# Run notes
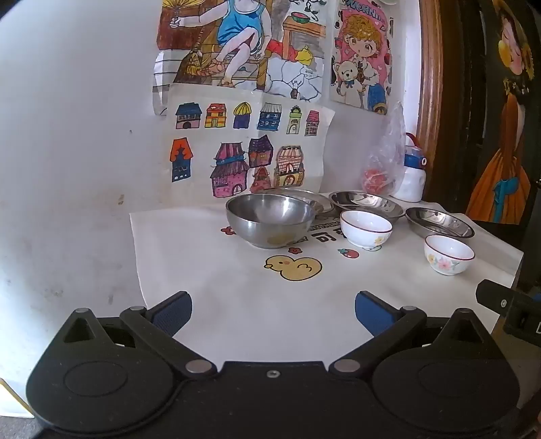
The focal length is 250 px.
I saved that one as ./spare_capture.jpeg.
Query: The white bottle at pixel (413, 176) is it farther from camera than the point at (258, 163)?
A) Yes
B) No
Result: A) Yes
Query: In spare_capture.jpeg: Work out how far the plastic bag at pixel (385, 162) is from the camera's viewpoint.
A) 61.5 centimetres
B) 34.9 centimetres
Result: A) 61.5 centimetres
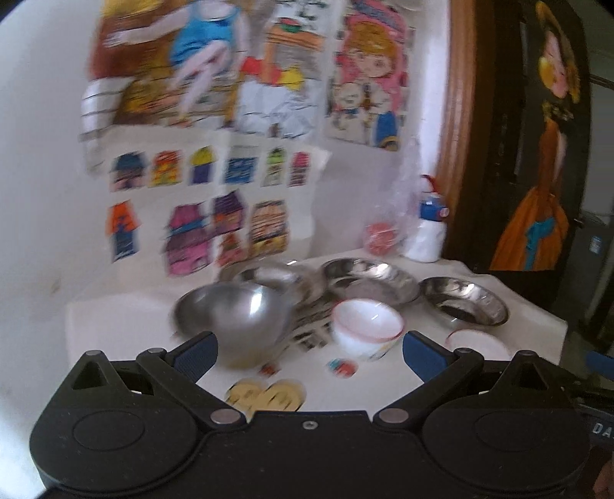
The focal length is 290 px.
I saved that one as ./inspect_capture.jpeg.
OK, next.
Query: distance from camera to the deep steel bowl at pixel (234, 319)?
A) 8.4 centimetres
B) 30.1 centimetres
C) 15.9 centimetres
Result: B) 30.1 centimetres
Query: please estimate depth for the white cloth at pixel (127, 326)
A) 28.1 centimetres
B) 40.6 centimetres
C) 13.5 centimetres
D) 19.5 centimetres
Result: A) 28.1 centimetres
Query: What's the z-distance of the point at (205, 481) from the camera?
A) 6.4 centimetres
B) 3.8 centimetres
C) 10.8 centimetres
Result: B) 3.8 centimetres
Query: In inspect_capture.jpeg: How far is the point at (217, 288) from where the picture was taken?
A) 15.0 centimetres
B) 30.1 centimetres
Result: B) 30.1 centimetres
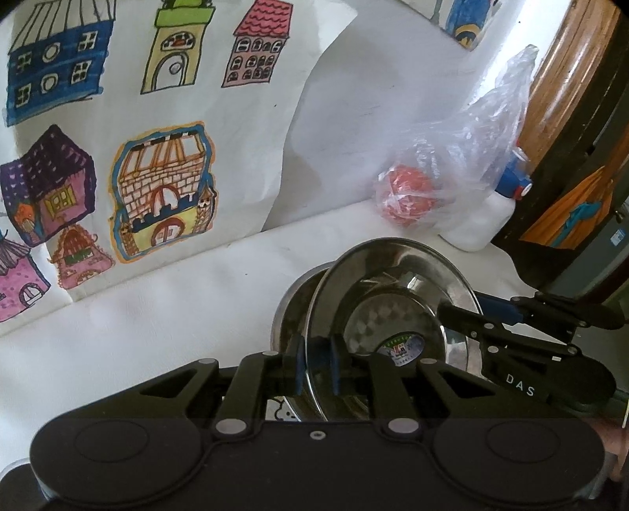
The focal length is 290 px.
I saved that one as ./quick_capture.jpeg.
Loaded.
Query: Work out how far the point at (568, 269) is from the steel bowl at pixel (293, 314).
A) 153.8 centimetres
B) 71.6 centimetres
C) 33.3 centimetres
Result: A) 153.8 centimetres
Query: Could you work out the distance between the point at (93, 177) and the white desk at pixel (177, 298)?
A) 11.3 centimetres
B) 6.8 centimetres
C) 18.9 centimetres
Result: A) 11.3 centimetres
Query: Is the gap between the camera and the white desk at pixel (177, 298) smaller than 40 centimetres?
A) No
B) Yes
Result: B) Yes
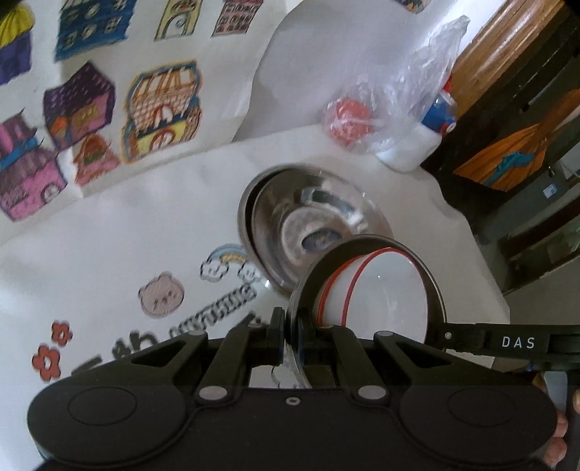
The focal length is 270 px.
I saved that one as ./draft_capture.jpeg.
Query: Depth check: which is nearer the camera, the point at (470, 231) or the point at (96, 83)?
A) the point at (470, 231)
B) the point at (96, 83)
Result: B) the point at (96, 83)
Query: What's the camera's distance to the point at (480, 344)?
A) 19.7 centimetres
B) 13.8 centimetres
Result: B) 13.8 centimetres
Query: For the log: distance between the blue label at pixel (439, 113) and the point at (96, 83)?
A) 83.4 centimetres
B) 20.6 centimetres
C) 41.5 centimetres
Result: C) 41.5 centimetres
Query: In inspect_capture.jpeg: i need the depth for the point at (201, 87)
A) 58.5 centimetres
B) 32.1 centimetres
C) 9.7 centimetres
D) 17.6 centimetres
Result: B) 32.1 centimetres
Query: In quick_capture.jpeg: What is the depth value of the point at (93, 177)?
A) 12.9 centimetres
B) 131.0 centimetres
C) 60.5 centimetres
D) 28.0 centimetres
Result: A) 12.9 centimetres
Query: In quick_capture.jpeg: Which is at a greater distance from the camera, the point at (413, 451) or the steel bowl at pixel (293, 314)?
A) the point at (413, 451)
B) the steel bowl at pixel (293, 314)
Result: B) the steel bowl at pixel (293, 314)
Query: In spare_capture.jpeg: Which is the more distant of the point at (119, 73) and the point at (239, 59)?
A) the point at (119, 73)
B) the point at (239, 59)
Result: B) the point at (239, 59)
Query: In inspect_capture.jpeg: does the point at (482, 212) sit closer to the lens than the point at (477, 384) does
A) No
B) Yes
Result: A) No
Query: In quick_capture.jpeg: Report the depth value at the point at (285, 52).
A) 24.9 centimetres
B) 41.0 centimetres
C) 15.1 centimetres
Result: C) 15.1 centimetres
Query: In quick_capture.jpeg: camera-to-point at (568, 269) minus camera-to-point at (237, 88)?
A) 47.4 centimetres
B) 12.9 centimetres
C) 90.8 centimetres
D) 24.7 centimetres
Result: C) 90.8 centimetres
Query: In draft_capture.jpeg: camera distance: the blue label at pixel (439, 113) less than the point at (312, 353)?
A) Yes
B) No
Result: B) No
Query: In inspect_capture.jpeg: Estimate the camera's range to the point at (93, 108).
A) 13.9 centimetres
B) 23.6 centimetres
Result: B) 23.6 centimetres
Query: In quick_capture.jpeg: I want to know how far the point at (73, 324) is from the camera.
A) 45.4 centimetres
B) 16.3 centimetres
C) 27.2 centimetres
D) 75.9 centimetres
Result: B) 16.3 centimetres
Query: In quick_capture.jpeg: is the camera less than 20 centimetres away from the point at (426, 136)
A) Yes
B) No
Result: B) No
